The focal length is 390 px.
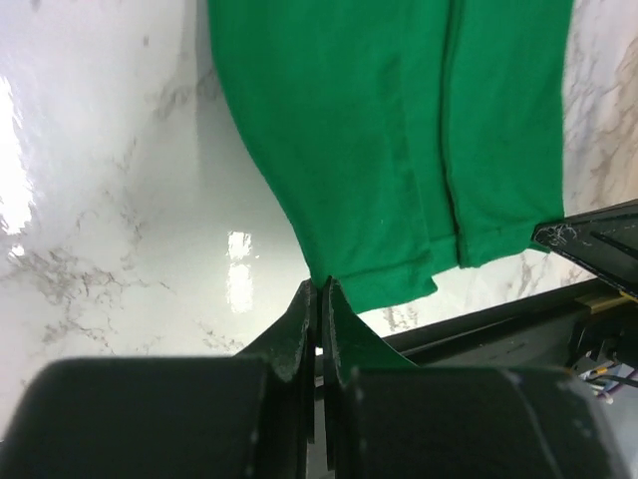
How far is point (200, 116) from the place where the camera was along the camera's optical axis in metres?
0.17

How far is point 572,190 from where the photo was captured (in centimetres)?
32.9

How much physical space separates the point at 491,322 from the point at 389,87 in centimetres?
22.5

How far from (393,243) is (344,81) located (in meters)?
0.10

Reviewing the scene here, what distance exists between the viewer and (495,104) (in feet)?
0.82

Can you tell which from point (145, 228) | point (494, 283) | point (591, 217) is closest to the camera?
point (145, 228)

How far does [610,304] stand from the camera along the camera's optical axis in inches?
16.89

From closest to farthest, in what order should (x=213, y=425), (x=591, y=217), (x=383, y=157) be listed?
(x=213, y=425), (x=383, y=157), (x=591, y=217)

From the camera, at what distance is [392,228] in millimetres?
230

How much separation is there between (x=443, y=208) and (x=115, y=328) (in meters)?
0.20

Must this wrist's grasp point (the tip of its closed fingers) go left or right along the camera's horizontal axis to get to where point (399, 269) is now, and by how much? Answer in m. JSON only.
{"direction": "right", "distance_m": 0.047}

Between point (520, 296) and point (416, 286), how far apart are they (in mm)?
147

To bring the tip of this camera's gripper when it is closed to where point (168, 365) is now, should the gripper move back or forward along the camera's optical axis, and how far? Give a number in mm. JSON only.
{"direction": "back", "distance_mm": 115}

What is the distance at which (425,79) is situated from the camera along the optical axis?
220 millimetres

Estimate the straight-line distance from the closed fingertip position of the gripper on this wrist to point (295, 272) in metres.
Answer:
0.07

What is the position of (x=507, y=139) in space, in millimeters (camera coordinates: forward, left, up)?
(262, -123, 69)

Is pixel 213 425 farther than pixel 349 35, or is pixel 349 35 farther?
pixel 349 35

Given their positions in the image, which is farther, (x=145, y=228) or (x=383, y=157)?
(x=383, y=157)

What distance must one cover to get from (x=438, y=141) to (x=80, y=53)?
18.6cm

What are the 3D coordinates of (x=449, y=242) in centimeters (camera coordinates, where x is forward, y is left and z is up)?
(26.3, -8.4, -0.1)

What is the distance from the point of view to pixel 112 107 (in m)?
0.15

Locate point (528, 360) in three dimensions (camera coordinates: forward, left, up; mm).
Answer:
(381, -201, -118)

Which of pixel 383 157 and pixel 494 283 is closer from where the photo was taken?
pixel 383 157

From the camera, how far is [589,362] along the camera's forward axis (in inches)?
17.09

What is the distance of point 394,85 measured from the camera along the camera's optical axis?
0.685 ft

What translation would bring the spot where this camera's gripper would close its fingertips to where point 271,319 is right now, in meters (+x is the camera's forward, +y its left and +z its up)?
(0.072, 0.028, -0.026)

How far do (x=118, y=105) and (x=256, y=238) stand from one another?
85 mm
